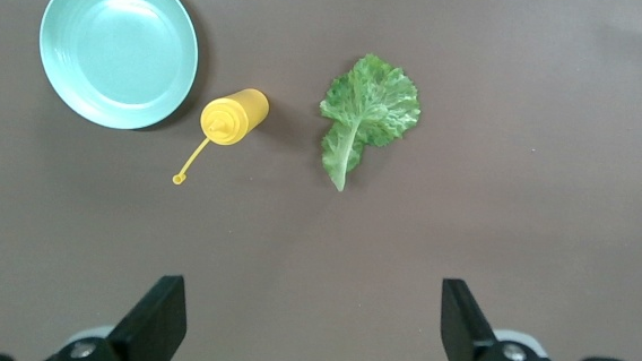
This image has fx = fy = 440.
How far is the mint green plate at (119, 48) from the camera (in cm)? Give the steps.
Actual size ≈ 19.6 cm
Edges: (41, 48), (197, 48)
Size in the image = 197 − 41 = 156 px
Depth = focal length × actual size ÷ size in the image = 440 × 19.6 ÷ 156 = 55.3 cm
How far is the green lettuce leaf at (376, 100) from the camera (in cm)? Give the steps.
Actual size ≈ 13.9 cm
Edges: (324, 147), (405, 75)
Size in the image = √((405 − 324)² + (147 − 75)²) = 108 px
Depth = focal length × actual size ÷ size in the image = 440 × 13.9 ÷ 108 = 56.6 cm
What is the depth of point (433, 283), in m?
0.616
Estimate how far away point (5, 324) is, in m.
0.639
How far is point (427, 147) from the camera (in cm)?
58.4
